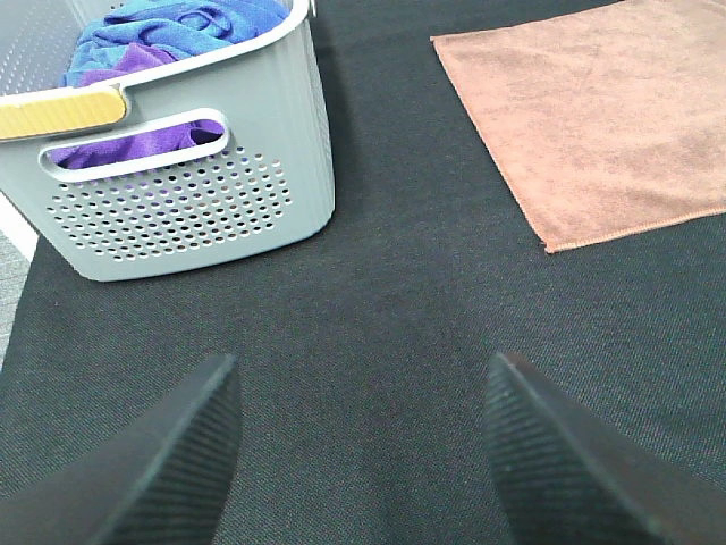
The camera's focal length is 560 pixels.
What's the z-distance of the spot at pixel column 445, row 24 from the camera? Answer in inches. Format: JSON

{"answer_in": 27}

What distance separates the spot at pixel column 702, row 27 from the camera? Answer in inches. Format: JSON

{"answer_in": 24}

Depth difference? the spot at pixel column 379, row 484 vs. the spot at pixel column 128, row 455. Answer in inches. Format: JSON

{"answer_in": 11}

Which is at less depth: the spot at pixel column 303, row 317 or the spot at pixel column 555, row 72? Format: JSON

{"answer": "spot at pixel column 303, row 317"}

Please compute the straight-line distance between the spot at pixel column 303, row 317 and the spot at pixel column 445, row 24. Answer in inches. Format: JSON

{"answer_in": 17}

